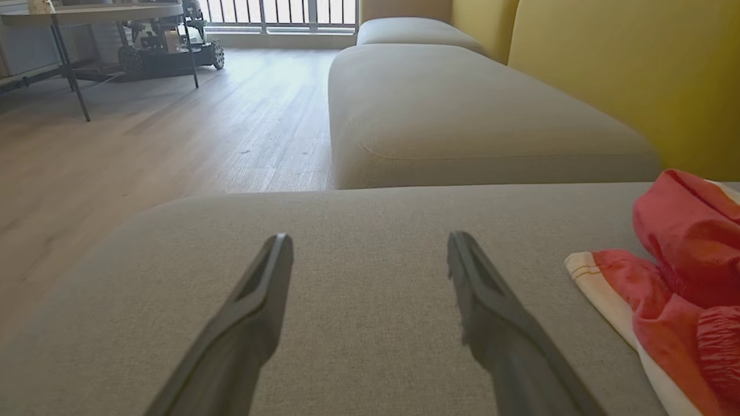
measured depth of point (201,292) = 30.6 cm
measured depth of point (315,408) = 22.3 cm
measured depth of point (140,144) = 143.4 cm
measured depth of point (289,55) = 280.4 cm
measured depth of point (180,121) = 164.5 cm
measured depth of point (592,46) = 90.2 cm
